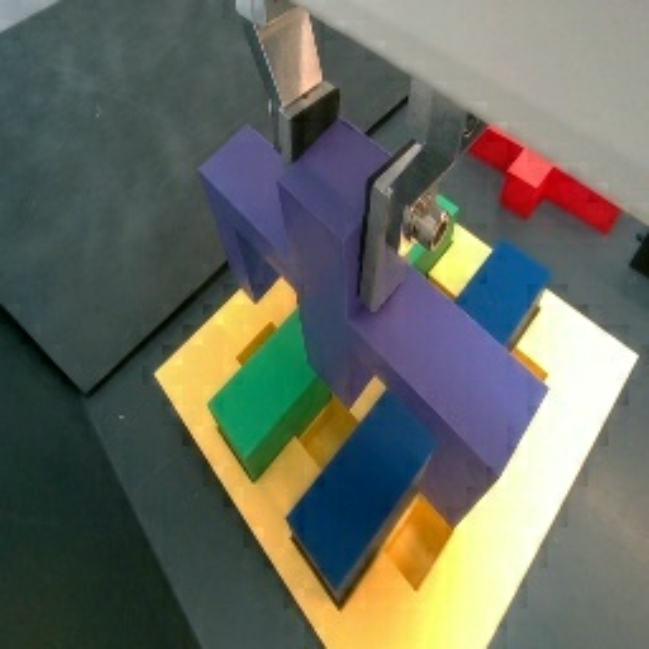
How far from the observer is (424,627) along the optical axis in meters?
0.198

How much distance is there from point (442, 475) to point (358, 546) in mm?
58

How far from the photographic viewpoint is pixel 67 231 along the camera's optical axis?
0.324 metres

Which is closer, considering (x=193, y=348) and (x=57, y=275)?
(x=193, y=348)

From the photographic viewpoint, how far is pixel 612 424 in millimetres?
290

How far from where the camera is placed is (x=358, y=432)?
0.218 meters

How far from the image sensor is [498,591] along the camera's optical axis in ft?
0.662

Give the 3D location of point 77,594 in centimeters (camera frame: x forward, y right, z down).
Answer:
(20.2, -12.3, 10.3)

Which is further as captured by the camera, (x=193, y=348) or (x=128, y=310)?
(x=128, y=310)

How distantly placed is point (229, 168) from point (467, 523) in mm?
187

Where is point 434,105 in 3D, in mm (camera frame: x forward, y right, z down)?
(96, 29, -40)

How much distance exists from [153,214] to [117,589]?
229 mm

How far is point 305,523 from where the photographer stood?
199 mm

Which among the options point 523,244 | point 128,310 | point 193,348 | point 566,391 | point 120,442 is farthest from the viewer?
point 523,244

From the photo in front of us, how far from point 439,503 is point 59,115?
355mm

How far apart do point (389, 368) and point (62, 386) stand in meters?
0.304

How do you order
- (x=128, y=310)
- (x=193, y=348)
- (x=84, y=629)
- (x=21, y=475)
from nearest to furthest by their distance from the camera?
(x=84, y=629) < (x=21, y=475) < (x=193, y=348) < (x=128, y=310)

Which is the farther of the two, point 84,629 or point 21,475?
point 21,475

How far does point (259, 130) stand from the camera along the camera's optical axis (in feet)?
1.297

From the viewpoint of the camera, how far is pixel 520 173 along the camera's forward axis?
371mm

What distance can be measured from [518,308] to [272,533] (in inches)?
7.08

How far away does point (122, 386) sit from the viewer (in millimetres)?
343

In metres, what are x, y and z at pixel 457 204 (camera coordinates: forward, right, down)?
(0.403, 0.143, -0.094)
